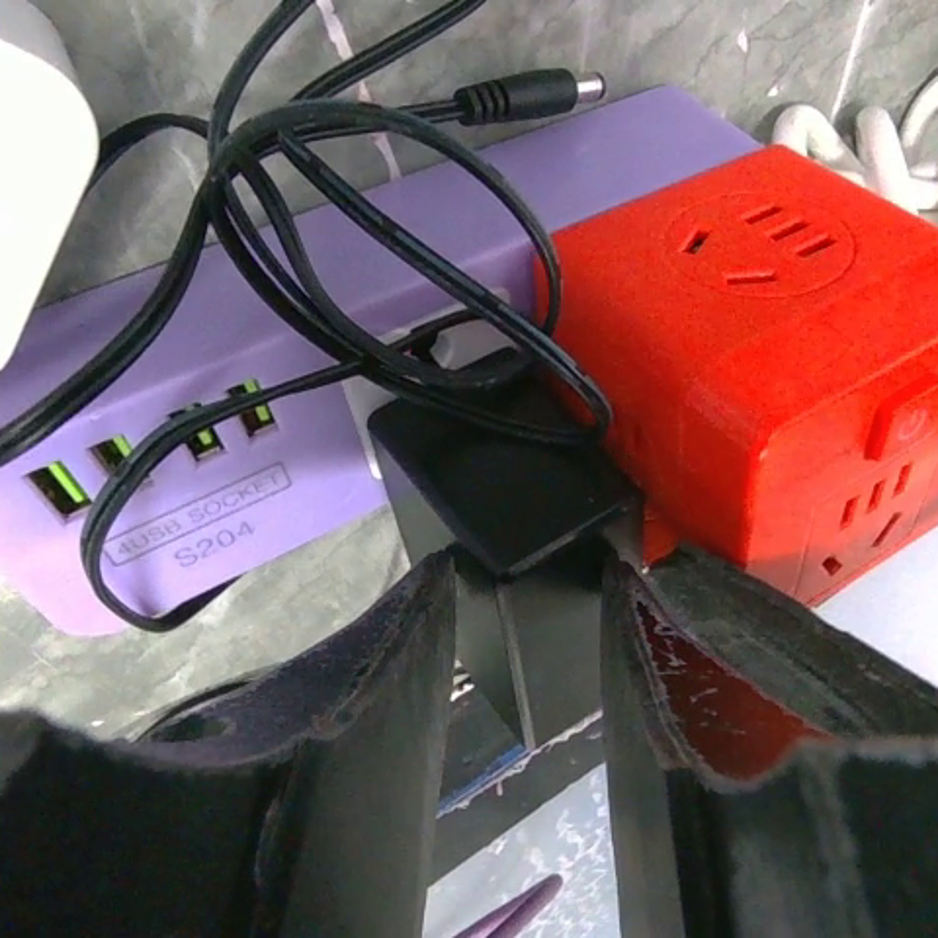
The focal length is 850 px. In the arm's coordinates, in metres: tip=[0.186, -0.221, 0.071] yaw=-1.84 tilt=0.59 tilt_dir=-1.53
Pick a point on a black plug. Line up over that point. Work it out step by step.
Black plug: pixel (532, 96)
Where the gripper would land: (528, 573)
Error right in the picture ~ 0.033 m
Error up in the picture ~ 0.062 m
Picture right, in the arm's axes = (cos(yaw), sin(yaw)) = (cos(-1.84), sin(-1.84)) = (-0.266, -0.964)
Picture up, in the arm's axes = (-sin(yaw), cos(yaw)) = (0.964, -0.266)
Move = error right * picture right + error up * picture up = 0.033 * (-0.266, -0.964) + 0.062 * (0.964, -0.266) = (0.051, -0.048) m
New position = tip + move = (0.186, -0.221) + (0.051, -0.048) = (0.237, -0.269) m
Distance to move = sqrt(0.051**2 + (-0.048)**2) = 0.070 m
Already lined up (within 0.02 m)? 0.070 >= 0.02, so no
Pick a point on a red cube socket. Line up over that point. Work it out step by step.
Red cube socket: pixel (792, 331)
Where the gripper would land: (528, 573)
Error right in the picture ~ 0.036 m
Error up in the picture ~ 0.046 m
Picture right, in the arm's axes = (cos(yaw), sin(yaw)) = (cos(-1.84), sin(-1.84)) = (-0.266, -0.964)
Picture up, in the arm's axes = (-sin(yaw), cos(yaw)) = (0.964, -0.266)
Move = error right * picture right + error up * picture up = 0.036 * (-0.266, -0.964) + 0.046 * (0.964, -0.266) = (0.035, -0.047) m
New position = tip + move = (0.186, -0.221) + (0.035, -0.047) = (0.221, -0.268) m
Distance to move = sqrt(0.035**2 + (-0.047)**2) = 0.059 m
Already lined up (within 0.02 m)? 0.059 >= 0.02, so no
